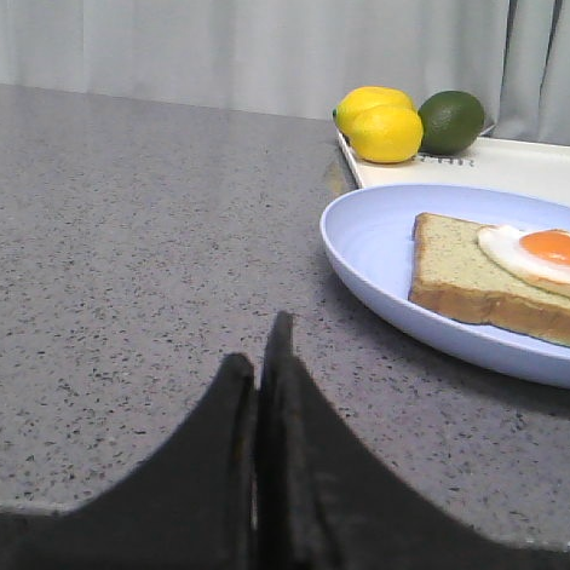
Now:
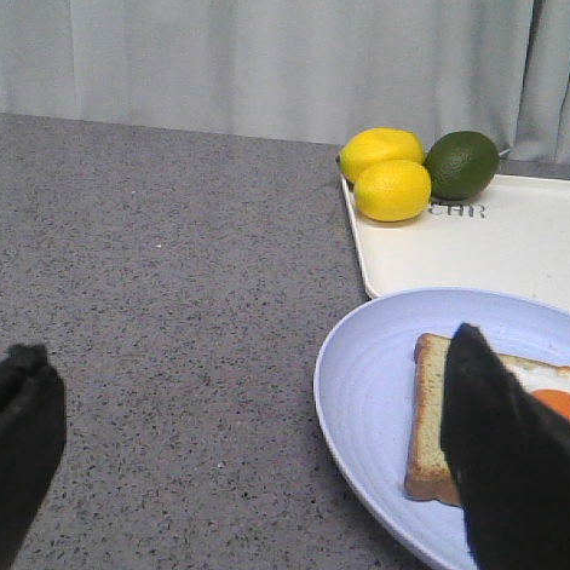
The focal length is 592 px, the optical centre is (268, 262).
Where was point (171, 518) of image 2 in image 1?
[186, 322]
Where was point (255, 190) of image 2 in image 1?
[256, 142]
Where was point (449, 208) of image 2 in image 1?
[440, 159]
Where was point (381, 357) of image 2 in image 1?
[382, 235]
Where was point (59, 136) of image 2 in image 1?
[67, 101]
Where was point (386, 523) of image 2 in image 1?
[393, 303]
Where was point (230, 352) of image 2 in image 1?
[237, 232]
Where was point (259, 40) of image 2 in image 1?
[259, 18]
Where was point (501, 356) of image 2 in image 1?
[494, 226]
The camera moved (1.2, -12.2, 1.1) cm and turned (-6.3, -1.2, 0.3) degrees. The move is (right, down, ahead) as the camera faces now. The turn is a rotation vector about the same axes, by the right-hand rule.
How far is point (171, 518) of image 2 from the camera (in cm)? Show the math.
Match in image 1: (186, 322)
Lens distortion: small
Corrected for the turn = (186, 322) rotated by (6.3, 1.2, -0.3) degrees = (199, 257)
Shift in y = 257 - 518 = -261 px
Pixels from centre = 257 - 262 = -5 px
Depth = (focal length * move down - pixels from centre * move ahead) / shift = (592 * (-12.2) - (-5) * 1.1) / (-261) = (-7222.4 - (-5.5)) / (-261) = -7216.9 / (-261) = 27.7 cm
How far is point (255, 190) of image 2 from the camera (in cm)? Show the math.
Match in image 1: (256, 142)
Lens distortion: small
Corrected for the turn = (256, 142) rotated by (6.3, 1.2, -0.3) degrees = (267, 72)
Shift in y = 72 - 190 = -118 px
Pixels from centre = 72 - 262 = -190 px
Depth = (focal length * move down - pixels from centre * move ahead) / shift = (592 * (-12.2) - (-190) * 1.1) / (-118) = (-7222.4 - (-209)) / (-118) = -7013.4 / (-118) = 59.4 cm
